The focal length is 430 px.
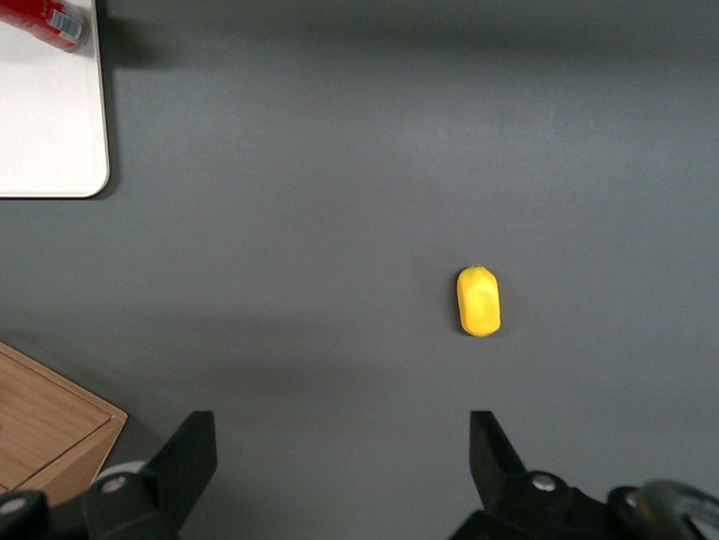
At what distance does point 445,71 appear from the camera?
1.603 ft

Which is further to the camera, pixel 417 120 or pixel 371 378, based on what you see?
pixel 371 378

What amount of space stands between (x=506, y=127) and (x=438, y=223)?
0.436 ft

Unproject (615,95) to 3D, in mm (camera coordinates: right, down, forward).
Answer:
(284, -199, 487)

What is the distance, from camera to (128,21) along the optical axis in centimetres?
49.1

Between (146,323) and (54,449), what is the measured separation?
6.39 inches

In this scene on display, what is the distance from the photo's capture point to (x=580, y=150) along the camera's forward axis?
497 millimetres

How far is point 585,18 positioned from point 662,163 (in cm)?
18.6

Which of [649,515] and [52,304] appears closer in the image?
[649,515]

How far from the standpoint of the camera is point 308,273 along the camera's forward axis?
53.0 cm

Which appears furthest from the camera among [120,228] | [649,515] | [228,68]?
[120,228]

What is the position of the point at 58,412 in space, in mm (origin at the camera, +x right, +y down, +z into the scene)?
(-361, 167, 506)

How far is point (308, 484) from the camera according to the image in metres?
0.58

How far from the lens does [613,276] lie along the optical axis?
0.52 meters

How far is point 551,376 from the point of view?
541 millimetres

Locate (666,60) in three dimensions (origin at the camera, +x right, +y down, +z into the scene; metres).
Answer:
(0.338, -0.235, 0.480)

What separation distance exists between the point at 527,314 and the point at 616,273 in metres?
0.12

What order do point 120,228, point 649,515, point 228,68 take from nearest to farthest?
point 649,515, point 228,68, point 120,228

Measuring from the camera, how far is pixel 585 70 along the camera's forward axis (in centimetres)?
48.4

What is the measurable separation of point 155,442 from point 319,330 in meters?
0.27

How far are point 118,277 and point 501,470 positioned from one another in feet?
1.82

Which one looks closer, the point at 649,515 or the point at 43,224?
the point at 649,515

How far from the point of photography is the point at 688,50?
47.7 cm
